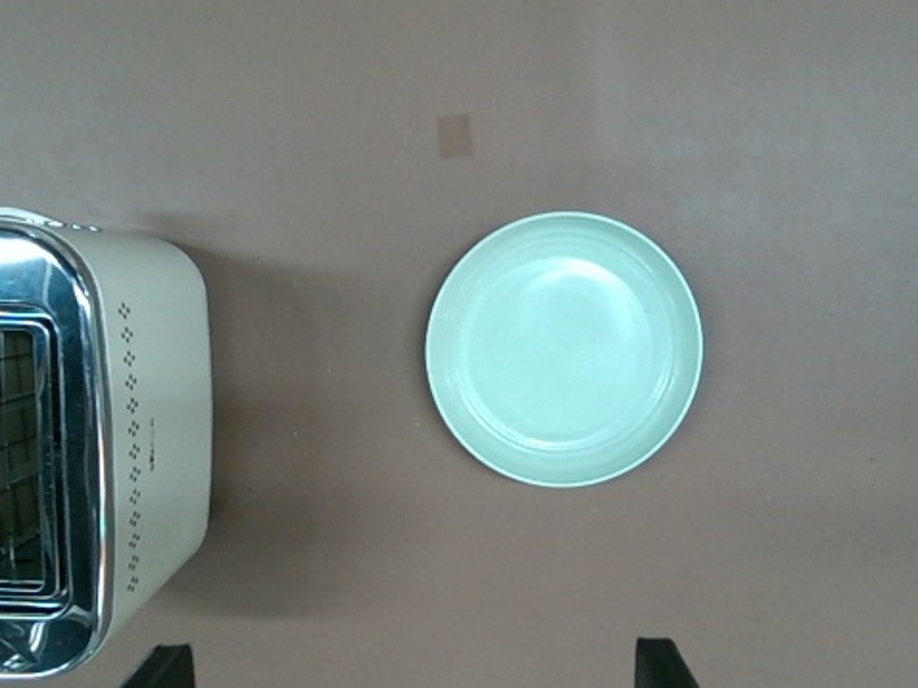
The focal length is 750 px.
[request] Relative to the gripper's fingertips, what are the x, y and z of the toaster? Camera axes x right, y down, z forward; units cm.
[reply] (-19.4, -8.5, 20.9)
